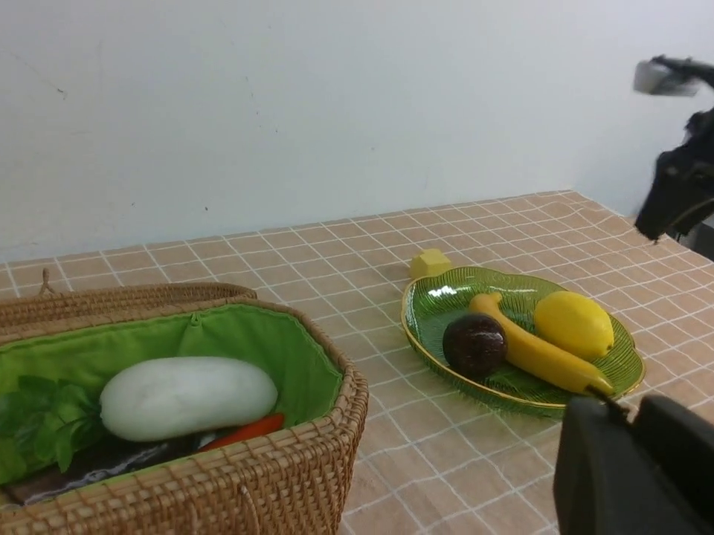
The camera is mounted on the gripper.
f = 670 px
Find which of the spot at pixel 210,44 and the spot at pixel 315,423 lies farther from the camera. The spot at pixel 210,44.
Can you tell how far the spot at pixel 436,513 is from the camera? Roughly 0.522 m.
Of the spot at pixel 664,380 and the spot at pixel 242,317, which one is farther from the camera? The spot at pixel 664,380.
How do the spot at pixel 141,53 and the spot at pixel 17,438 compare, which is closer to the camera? The spot at pixel 17,438.
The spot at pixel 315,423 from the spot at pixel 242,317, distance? Roughly 0.132 m.
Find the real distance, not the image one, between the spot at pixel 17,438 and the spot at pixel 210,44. Roughly 0.509 m.
